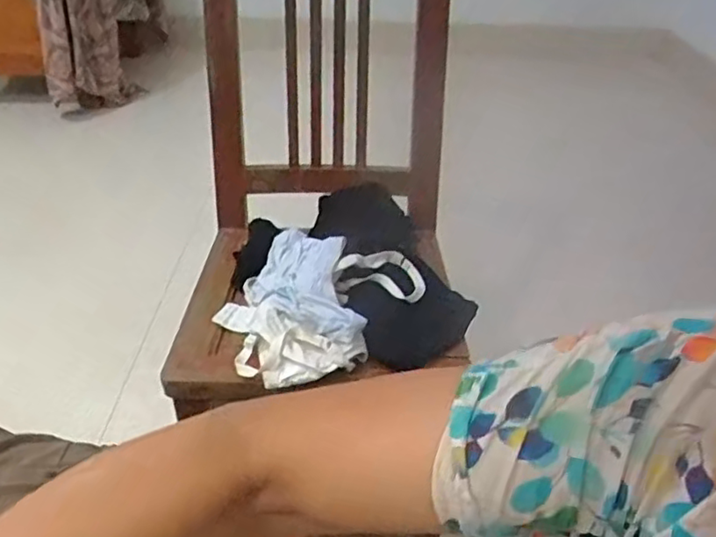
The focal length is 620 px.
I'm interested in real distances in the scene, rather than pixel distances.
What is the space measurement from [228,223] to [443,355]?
0.424m

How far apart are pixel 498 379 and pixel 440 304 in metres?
0.546

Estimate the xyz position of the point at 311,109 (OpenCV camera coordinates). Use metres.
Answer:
(-0.070, -0.243, 0.946)

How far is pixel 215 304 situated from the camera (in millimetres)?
825

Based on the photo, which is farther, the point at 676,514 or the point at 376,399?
the point at 376,399

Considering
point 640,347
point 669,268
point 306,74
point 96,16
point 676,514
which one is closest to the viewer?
point 676,514

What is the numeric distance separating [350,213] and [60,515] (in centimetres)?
75.5

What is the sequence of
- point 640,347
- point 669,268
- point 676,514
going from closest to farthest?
point 676,514
point 640,347
point 669,268

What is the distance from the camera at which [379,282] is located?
0.853m

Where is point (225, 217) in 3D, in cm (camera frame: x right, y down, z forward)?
(-21.0, -8.2, 98.7)

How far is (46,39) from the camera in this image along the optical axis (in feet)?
6.875

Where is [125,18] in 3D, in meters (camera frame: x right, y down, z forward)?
(-0.896, -0.960, 2.386)

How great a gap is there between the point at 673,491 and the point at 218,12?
0.823m

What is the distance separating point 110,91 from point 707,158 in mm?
2031

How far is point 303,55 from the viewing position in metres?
0.899

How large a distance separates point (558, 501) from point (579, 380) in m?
0.048

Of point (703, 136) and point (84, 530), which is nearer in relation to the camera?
point (84, 530)

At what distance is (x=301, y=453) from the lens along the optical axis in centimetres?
29.9

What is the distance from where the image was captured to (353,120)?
3.191 ft

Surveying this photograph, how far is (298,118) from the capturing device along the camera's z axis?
932mm

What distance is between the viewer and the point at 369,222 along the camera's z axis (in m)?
0.954

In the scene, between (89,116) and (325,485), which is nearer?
(325,485)

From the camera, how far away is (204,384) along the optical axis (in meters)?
0.714
